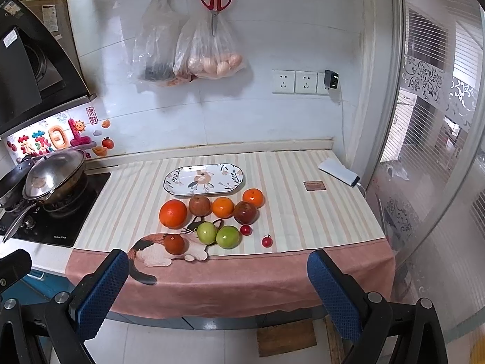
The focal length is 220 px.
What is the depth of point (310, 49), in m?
0.585
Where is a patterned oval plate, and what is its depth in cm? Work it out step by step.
Location: (216, 178)
Edges: (163, 183), (242, 177)
Size in the image = √((242 - 163)² + (183 - 177)²) = 79 px
Physical size ≈ 27.7 cm
Depth = focal length × physical size / size in the image = 220 × 27.7 / 79 = 77.1 cm
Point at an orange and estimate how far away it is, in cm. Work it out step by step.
Location: (222, 206)
Edges: (211, 207), (233, 207)
Size in the image = 233 - 211 = 22 px
Physical size ≈ 6.3 cm
Depth = focal length × physical size / size in the image = 220 × 6.3 / 22 = 63.0 cm
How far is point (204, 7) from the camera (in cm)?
48.3
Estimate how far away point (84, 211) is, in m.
0.700
